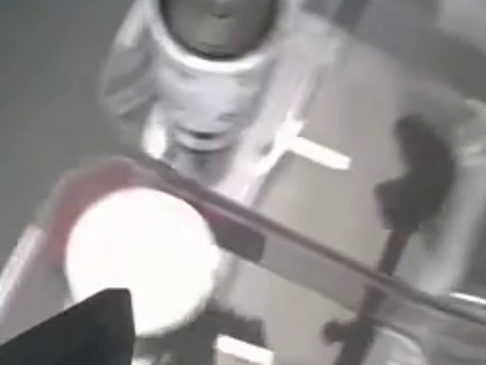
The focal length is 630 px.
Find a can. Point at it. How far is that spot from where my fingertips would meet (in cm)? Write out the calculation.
Where the fingertips would meet: pixel (327, 323), depth ≈ 11.0 cm
Can: pixel (215, 16), depth ≈ 25.5 cm
Forward = object depth − fingertip depth = 25.5 − 11.0 = 14.5 cm
Right of the fingertips ≈ -3.2 cm
Down from the fingertips ≈ -10.0 cm
Total distance = √(forward² + right² + down²) = √(14.5² + (-3.2)² + (-10.0)²) = 17.9 cm
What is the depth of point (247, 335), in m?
0.389
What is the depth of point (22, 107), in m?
0.389
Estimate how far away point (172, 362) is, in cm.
38.1
